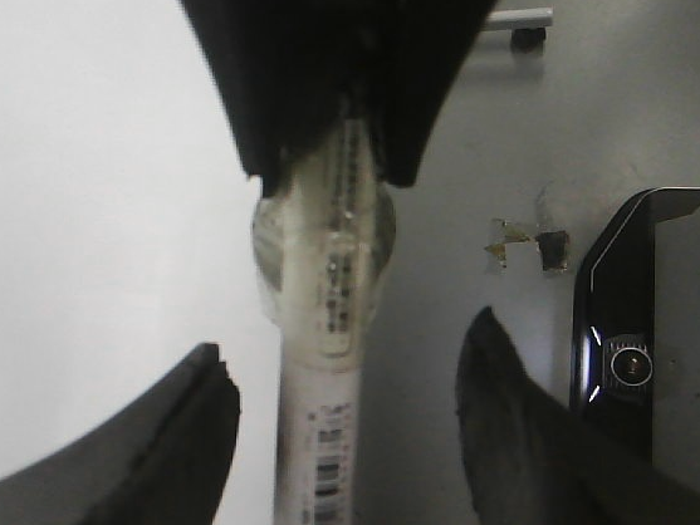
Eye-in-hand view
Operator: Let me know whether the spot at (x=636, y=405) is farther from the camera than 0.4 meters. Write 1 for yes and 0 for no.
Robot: 1
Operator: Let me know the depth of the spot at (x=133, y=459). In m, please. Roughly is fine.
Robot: 0.08
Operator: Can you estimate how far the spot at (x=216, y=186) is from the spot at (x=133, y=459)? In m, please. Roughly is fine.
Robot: 0.31
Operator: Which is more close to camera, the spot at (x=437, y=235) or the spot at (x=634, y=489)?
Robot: spot at (x=634, y=489)
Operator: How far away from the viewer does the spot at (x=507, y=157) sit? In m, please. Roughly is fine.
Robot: 1.14
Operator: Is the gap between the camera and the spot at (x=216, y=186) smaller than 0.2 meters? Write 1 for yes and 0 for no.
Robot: 0
